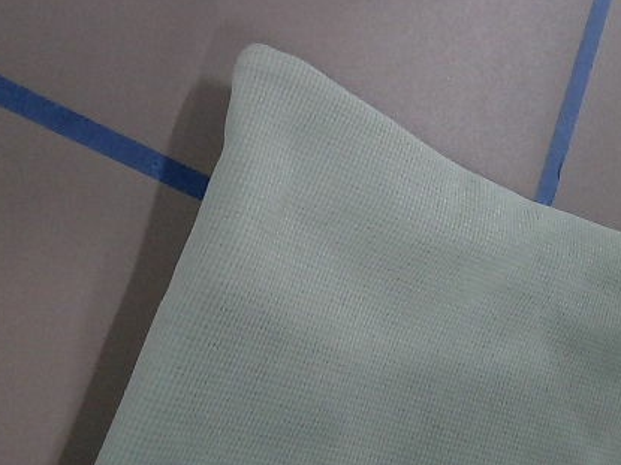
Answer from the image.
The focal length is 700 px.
- Camera-to-spot at pixel column 276, row 148 range?
- 0.270 meters.
- What depth would a depth sensor at the camera report for the spot at pixel column 525, row 390?
- 0.306 meters.
- Checking: how far is the spot at pixel column 288, row 45 from my camera right now?
- 0.287 meters.
- How much farther away does the spot at pixel column 615, row 334 sit than the spot at pixel column 5, row 399?
- 0.079 meters.
- Looking at this photo, what's the depth of the spot at pixel column 77, row 247?
- 0.251 meters.
- distance from the spot at pixel column 525, row 390 to the spot at pixel column 77, row 247?
- 0.196 meters.
- How far away from the viewer does the spot at pixel column 92, row 29 sit?
- 0.262 meters.
